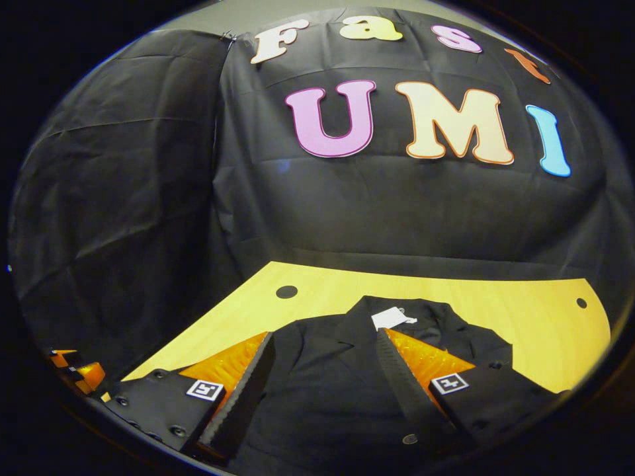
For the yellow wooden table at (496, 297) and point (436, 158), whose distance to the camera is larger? point (436, 158)
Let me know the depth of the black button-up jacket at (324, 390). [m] 0.229 metres
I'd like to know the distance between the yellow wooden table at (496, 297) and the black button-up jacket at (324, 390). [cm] 44.9 centimetres
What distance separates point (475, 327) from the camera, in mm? 298 millimetres
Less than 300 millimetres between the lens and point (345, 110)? no
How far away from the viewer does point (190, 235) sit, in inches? 29.7 inches
